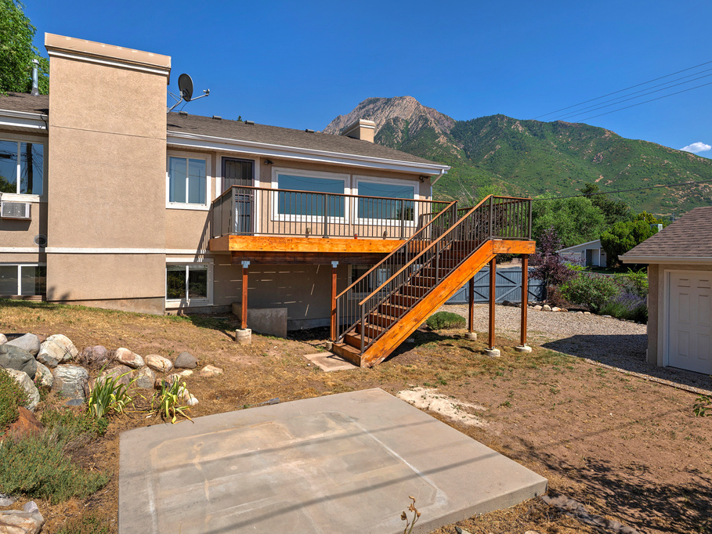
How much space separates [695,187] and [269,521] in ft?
299

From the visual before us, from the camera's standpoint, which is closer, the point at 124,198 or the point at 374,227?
the point at 124,198

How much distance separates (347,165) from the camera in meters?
12.9

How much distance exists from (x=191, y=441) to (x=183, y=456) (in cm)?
36

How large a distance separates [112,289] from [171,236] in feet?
6.49

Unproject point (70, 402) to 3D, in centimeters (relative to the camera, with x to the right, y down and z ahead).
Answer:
(-361, 172, 508)

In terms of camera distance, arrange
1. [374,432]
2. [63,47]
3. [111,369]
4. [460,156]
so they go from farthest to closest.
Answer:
[460,156]
[63,47]
[111,369]
[374,432]

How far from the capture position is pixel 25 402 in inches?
179

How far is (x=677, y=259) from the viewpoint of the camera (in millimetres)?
9163

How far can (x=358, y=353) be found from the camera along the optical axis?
859 centimetres

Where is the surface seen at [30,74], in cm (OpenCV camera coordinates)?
(-1601, -947, 1970)

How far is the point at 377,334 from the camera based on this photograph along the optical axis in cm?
890

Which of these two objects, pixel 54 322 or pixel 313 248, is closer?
pixel 54 322

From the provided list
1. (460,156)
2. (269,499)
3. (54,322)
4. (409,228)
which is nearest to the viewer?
(269,499)

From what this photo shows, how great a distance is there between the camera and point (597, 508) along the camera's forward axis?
3904 millimetres

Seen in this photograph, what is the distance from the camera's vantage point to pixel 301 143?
1310 centimetres

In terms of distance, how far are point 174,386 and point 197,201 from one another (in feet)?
22.6

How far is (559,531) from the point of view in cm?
350

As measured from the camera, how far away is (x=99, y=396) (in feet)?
16.6

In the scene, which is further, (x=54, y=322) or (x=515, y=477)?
(x=54, y=322)

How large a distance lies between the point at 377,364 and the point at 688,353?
7.06m

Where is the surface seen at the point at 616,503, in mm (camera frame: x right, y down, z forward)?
(2519, 2291, 4028)

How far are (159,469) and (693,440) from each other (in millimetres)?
6689
